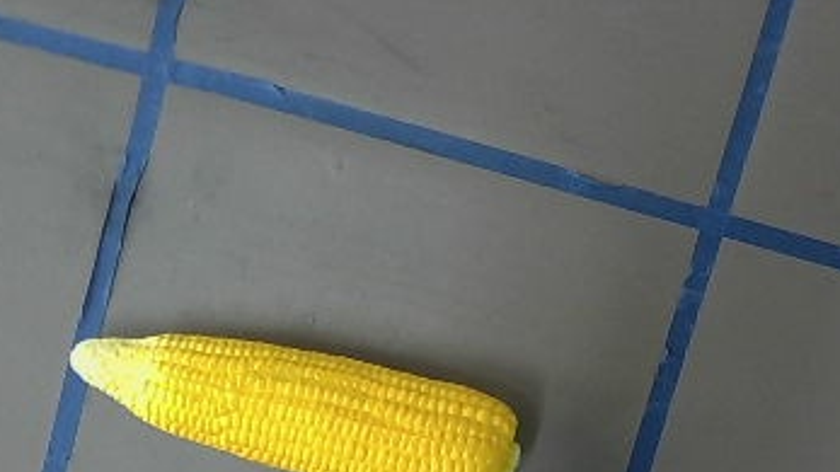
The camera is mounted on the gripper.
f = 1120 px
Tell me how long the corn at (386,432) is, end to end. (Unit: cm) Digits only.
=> 18.7
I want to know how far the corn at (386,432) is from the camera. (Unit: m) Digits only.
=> 0.432
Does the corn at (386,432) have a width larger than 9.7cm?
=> no
